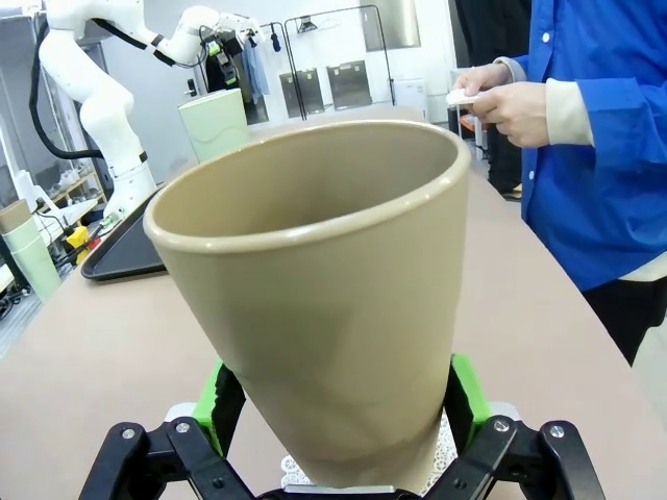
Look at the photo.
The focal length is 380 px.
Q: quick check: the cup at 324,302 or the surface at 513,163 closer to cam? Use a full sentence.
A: The nearer to the camera, of the cup at 324,302 and the surface at 513,163, is the cup at 324,302.
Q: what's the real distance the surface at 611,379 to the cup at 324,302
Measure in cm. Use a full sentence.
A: The straight-line distance between the surface at 611,379 and the cup at 324,302 is 21.3cm.
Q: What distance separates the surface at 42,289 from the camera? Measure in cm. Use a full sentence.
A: The surface at 42,289 lies at roughly 65.0cm from the camera.
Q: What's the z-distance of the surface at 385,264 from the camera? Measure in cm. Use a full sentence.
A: The distance from the camera to the surface at 385,264 is 6.9cm.
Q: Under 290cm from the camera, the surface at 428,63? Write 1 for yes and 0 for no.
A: 0
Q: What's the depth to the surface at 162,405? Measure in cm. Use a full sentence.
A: Judging by eye, the surface at 162,405 is 23.2cm from the camera.
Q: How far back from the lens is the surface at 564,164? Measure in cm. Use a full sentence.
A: Looking through the camera, the surface at 564,164 is about 43.0cm away.
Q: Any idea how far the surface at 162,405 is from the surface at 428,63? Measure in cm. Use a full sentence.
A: Taking depth into account, the surface at 162,405 and the surface at 428,63 are 427.8cm apart.
